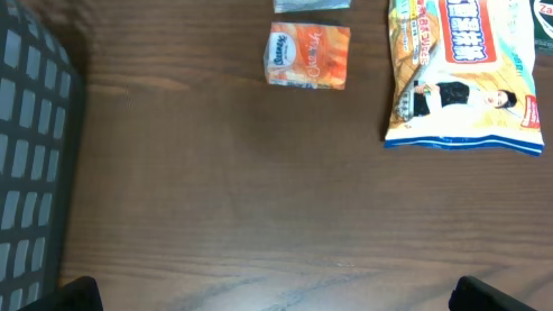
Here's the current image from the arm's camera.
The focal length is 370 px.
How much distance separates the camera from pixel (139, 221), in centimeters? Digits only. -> 33.8
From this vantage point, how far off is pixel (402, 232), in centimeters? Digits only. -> 32.8
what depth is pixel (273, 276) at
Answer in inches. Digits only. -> 12.9
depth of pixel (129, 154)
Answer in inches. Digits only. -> 13.7
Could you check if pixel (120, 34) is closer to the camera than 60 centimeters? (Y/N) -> Y.
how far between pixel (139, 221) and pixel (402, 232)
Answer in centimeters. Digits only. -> 24.3
